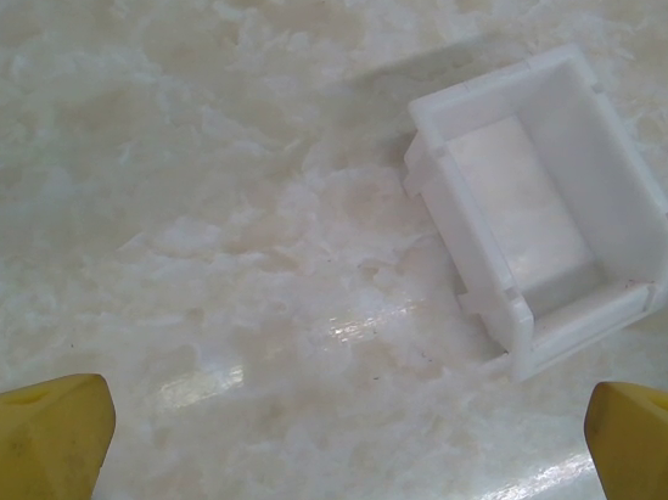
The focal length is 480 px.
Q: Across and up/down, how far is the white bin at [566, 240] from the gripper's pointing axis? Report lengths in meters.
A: Move the gripper 0.162 meters right and 0.092 meters down.
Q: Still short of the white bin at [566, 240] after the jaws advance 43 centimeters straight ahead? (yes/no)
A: No.
